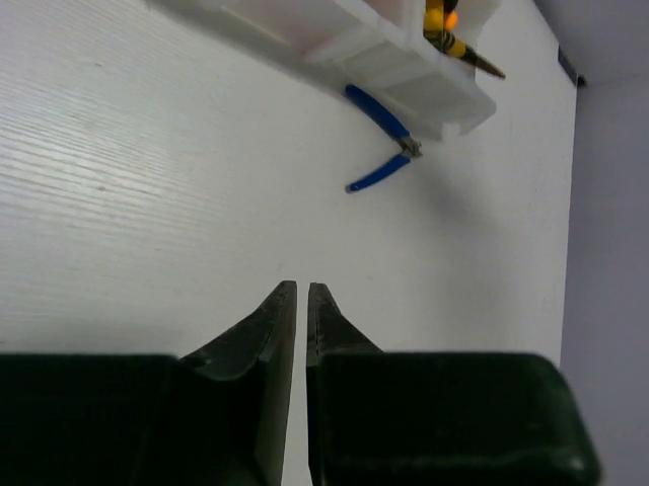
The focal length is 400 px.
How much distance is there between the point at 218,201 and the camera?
0.887 feet

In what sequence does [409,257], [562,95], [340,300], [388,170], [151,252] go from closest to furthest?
1. [151,252]
2. [340,300]
3. [388,170]
4. [409,257]
5. [562,95]

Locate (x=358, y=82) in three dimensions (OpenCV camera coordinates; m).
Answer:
(0.037, -0.145, 0.351)

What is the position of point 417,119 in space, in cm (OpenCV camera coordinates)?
(10.5, -13.3, 41.6)

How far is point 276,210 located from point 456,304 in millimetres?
281

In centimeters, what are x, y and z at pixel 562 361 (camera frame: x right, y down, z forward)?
(45.9, 21.6, 73.7)

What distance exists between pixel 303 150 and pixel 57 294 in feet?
0.646

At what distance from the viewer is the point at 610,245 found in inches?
29.57

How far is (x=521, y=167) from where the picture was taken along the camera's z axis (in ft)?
1.976

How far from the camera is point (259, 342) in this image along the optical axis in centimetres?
9.0

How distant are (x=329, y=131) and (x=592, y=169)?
71.8 centimetres

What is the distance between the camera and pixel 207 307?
266mm

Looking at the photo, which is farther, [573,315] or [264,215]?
[573,315]

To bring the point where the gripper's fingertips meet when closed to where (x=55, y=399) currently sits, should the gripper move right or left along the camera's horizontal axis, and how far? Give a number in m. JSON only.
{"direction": "left", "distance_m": 0.021}

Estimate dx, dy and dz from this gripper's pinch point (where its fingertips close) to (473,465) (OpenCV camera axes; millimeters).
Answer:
(19, 2, -116)

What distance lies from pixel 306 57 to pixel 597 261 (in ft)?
2.404

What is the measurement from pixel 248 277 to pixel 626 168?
814 millimetres

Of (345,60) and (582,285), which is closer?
(345,60)

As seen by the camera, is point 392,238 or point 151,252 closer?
point 151,252

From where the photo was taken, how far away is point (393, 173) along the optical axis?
1.296ft

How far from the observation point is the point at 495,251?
0.542 metres

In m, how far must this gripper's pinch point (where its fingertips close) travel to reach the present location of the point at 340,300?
0.203

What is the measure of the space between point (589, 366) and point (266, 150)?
0.282 metres

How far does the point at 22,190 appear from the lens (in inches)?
7.83

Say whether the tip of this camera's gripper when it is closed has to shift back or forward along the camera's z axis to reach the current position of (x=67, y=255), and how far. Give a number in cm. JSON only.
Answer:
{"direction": "forward", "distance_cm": 6.2}

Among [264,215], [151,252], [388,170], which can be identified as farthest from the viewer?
[388,170]

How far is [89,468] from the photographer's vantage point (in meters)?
0.038
